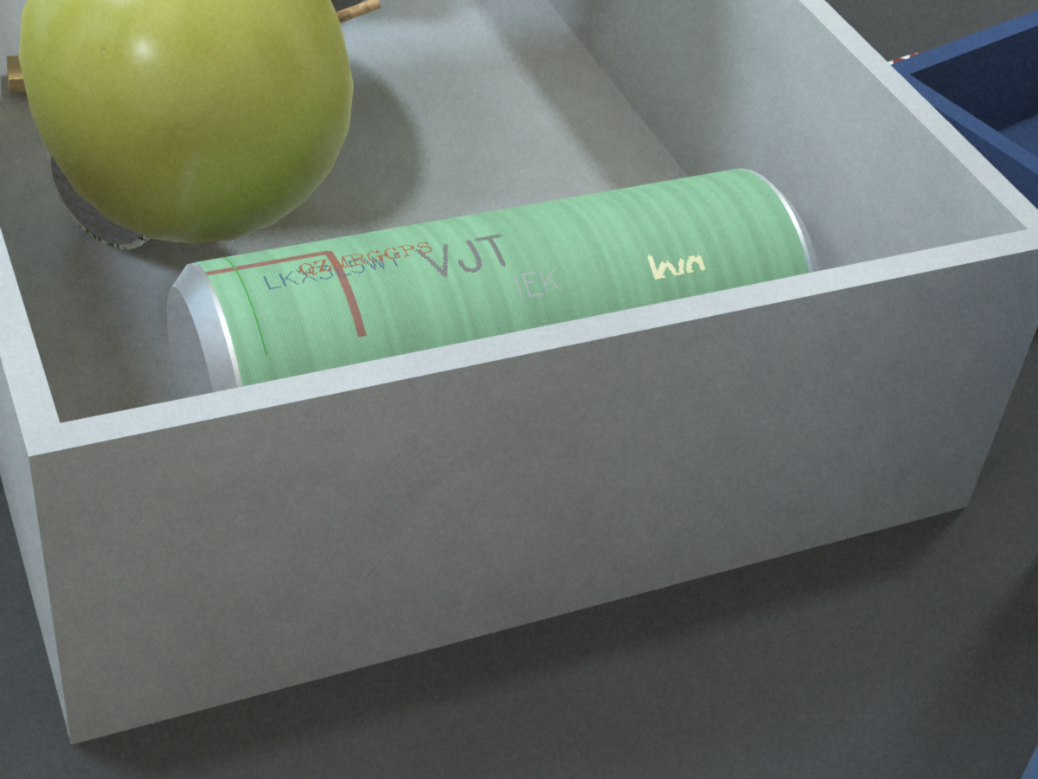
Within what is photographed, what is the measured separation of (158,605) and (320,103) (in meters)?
0.112

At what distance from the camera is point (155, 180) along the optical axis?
0.339 metres

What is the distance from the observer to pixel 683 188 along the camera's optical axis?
36.4 cm

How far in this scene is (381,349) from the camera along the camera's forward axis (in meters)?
0.325

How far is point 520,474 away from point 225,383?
59mm

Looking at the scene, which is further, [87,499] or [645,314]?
[645,314]

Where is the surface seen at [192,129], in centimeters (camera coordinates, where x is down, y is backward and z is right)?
(-5.2, -33.2, -6.5)

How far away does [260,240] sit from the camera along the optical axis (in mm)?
421

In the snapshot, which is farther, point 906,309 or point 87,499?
point 906,309

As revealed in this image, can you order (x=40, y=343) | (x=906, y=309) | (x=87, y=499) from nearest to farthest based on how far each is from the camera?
(x=87, y=499) → (x=906, y=309) → (x=40, y=343)

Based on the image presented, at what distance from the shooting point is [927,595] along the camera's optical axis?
357 mm

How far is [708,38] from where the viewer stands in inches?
17.06

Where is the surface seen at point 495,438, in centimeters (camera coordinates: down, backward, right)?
(0.9, -30.0, -0.4)

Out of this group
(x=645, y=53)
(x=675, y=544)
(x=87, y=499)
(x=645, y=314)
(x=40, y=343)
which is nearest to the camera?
(x=87, y=499)

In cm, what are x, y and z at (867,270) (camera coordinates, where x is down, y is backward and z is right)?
(-2.2, -31.5, 6.5)

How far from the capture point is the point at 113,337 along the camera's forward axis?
1.277 feet

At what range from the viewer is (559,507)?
0.320m

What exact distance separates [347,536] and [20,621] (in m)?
0.075

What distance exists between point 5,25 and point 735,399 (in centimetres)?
27.3

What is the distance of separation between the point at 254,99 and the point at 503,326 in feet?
0.221

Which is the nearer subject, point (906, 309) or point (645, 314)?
point (645, 314)

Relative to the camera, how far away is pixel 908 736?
329mm

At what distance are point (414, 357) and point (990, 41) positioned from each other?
24.5 cm
